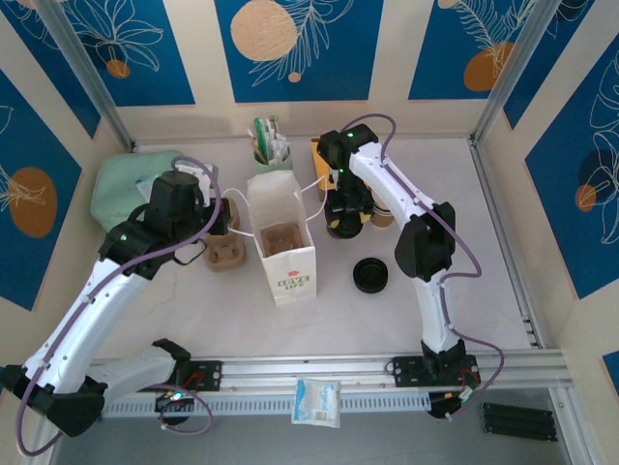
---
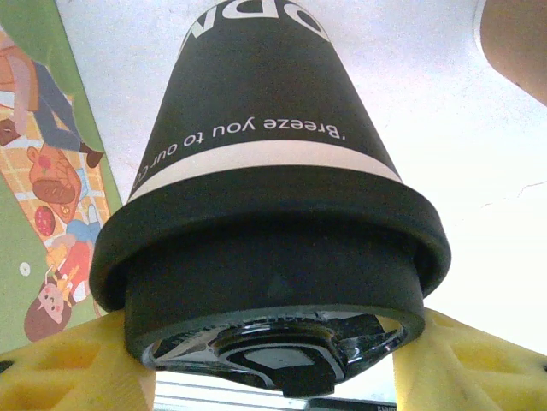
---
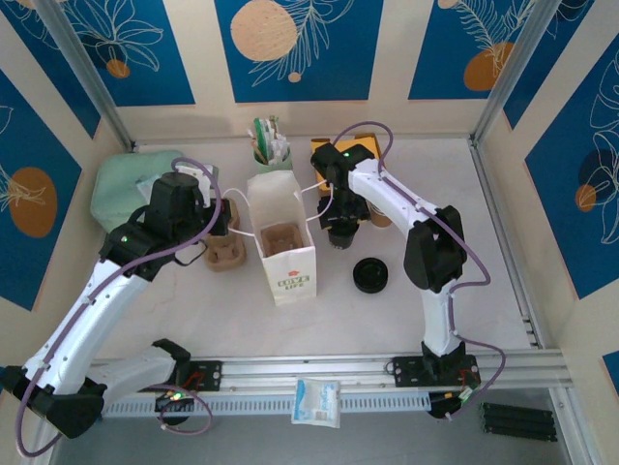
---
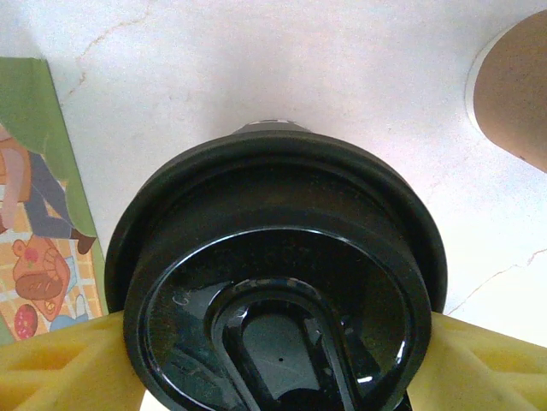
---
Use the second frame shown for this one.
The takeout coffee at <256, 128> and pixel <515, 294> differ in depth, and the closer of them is the takeout coffee at <256, 128>.
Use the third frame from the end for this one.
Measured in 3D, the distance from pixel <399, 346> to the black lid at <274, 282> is 45 millimetres.
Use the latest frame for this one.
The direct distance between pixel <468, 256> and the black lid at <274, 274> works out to 190 millimetres.
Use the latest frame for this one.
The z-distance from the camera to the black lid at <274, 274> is 72 millimetres.
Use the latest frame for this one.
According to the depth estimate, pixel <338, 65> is 167 millimetres from the camera.
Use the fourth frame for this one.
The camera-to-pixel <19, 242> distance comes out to 142 millimetres.
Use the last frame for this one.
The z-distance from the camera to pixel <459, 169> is 190 millimetres.
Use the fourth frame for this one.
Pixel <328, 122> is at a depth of 178 millimetres.
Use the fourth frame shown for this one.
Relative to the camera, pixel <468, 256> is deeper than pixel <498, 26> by 51 millimetres.
